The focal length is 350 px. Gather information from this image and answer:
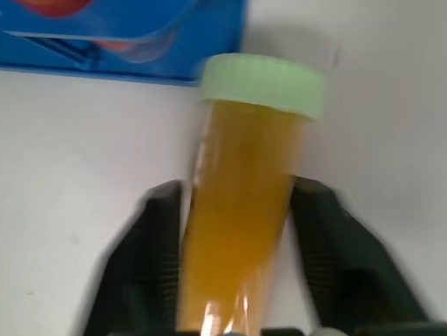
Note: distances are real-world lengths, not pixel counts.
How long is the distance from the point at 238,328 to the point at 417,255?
6.0 centimetres

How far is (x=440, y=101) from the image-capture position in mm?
105

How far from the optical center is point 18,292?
14.0 cm

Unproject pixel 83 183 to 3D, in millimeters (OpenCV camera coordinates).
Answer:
(-54, 6, 131)

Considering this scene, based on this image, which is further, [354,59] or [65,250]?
[65,250]

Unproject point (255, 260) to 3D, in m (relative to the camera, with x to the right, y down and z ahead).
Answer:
(0.009, 0.026, 0.099)

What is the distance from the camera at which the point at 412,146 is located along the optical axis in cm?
10.7

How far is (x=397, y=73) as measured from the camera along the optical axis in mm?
106

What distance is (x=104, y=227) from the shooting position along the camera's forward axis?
13.1 cm

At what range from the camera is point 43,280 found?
13.8cm

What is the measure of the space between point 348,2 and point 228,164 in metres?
0.063

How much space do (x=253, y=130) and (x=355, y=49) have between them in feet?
0.146

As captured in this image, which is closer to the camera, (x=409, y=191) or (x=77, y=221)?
(x=409, y=191)

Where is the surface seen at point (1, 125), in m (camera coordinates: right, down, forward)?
(-0.091, -0.018, 0.137)

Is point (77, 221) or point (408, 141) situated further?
point (77, 221)

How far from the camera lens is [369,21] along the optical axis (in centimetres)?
10.7

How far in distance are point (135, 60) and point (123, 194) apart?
0.159 feet

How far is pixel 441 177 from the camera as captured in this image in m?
0.107

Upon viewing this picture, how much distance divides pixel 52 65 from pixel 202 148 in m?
0.072

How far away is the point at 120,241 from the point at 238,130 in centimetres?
4.1

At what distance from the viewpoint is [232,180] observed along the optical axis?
9.4 centimetres
